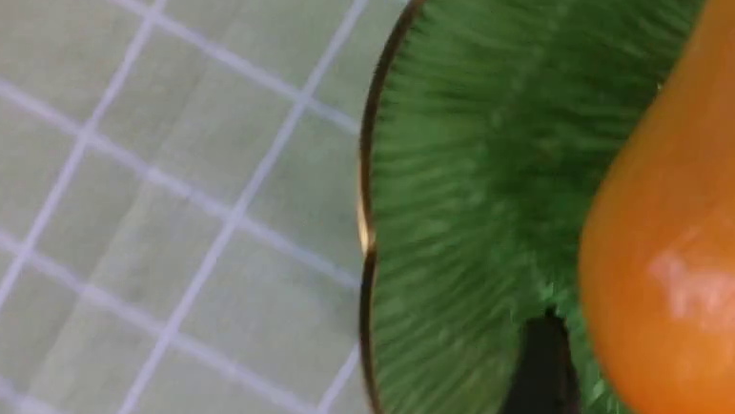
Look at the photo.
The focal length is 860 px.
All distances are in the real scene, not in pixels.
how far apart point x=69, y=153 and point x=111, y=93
roughly 0.021 metres

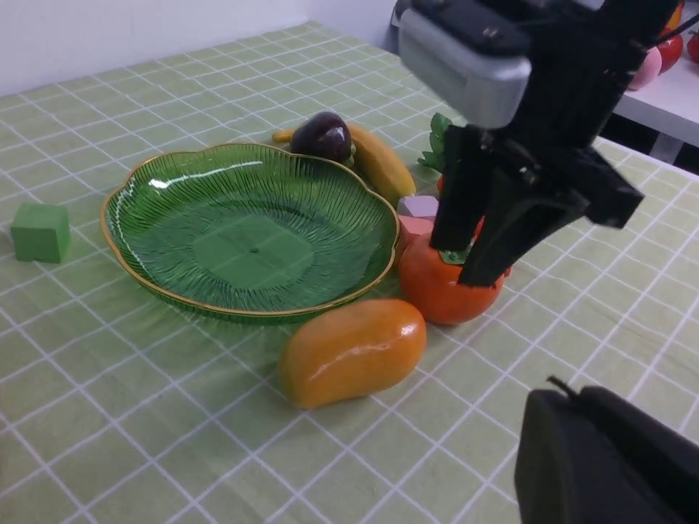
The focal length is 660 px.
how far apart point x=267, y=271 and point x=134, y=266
roughly 0.118 metres

